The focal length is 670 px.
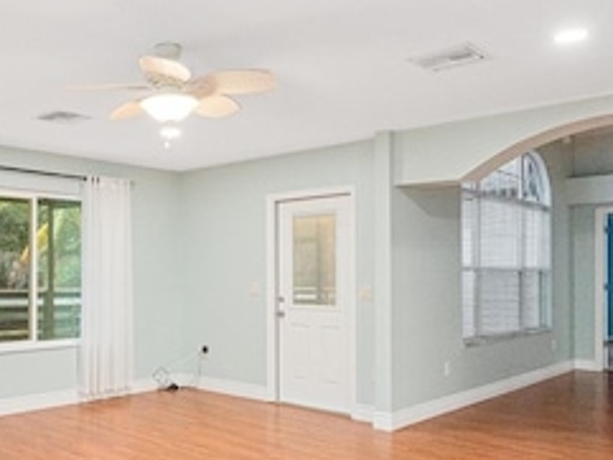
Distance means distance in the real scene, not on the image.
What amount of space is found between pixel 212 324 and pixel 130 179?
71.4 inches

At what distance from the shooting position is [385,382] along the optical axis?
227 inches

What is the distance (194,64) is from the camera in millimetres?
3707

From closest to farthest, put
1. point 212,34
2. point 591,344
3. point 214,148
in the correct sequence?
point 212,34 < point 214,148 < point 591,344

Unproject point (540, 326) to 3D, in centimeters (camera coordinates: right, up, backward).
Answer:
(270, -119, -851)

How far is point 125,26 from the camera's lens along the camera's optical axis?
3.14 m

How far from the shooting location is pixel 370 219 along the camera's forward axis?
622 cm

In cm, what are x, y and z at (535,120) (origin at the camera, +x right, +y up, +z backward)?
(156, 75, -512)

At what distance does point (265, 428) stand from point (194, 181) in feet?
10.2

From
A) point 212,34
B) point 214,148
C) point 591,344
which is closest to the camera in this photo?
point 212,34

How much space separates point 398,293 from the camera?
588 cm

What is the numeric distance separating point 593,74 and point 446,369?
123 inches

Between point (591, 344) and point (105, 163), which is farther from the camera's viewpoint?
point (591, 344)

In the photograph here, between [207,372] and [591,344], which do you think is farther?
[591,344]

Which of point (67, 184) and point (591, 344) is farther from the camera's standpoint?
point (591, 344)

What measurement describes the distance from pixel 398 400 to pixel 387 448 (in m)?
0.73

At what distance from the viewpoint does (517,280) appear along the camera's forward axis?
26.8 ft

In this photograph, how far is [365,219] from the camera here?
20.5ft

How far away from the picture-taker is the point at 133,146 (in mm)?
6108

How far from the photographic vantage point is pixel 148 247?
23.8 feet

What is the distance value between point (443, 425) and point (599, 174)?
493cm

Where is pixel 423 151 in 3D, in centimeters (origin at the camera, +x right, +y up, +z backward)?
(89, 62, -575)

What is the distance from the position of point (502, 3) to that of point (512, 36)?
46cm
